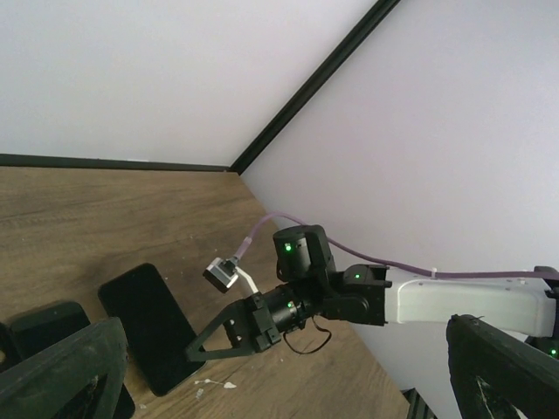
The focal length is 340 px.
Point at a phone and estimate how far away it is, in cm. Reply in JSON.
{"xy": [136, 297], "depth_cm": 43.3}
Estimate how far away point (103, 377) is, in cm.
8.4
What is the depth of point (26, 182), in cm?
46.7
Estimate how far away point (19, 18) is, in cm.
37.3
